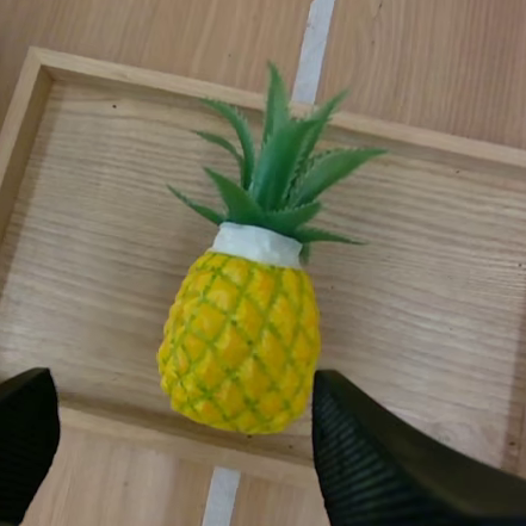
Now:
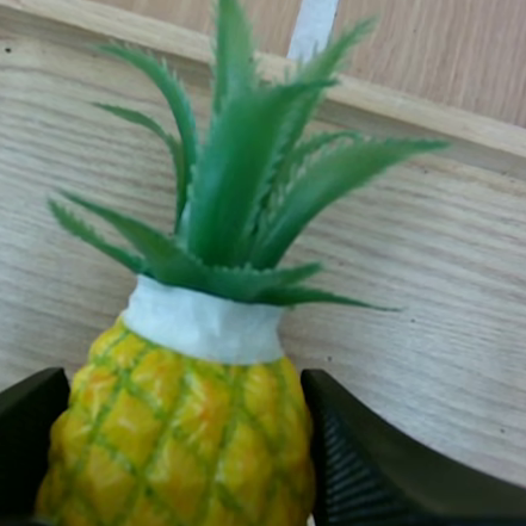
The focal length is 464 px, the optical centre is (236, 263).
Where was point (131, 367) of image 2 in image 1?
[221, 267]
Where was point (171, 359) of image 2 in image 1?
[243, 262]
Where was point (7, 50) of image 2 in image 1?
[114, 106]
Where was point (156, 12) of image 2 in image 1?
[204, 75]
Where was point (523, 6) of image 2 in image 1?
[445, 55]
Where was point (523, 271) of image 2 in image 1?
[455, 224]
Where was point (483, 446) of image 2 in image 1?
[437, 340]
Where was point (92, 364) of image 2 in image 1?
[194, 272]
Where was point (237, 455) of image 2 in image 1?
[279, 310]
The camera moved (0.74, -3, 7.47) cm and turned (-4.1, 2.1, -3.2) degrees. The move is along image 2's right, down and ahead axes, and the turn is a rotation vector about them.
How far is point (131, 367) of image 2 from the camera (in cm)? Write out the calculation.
In image 1: (221, 267)
Lens distortion: small
With the camera's turn undone = (221, 267) rotated by (4.1, -2.1, 3.2) degrees = (205, 232)
Disparity in y = 232 - 367 = -135 px
Pixels from centre = 232 - 263 = -31 px
Depth = (focal length × move down - pixels from centre × move ahead) / disparity = (464 × (-3) - (-31) × 7.47) / (-135) = (-1392 - (-231.57)) / (-135) = -1160.43 / (-135) = 8.6 cm
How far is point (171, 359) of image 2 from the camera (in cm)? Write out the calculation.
In image 1: (243, 262)
Lens distortion: small
With the camera's turn undone = (243, 262) rotated by (4.1, -2.1, 3.2) degrees = (227, 229)
Disparity in y = 229 - 359 = -130 px
Pixels from centre = 229 - 263 = -34 px
Depth = (focal length × move down - pixels from centre × move ahead) / disparity = (464 × (-3) - (-34) × 7.47) / (-130) = (-1392 - (-253.98)) / (-130) = -1138.02 / (-130) = 8.8 cm
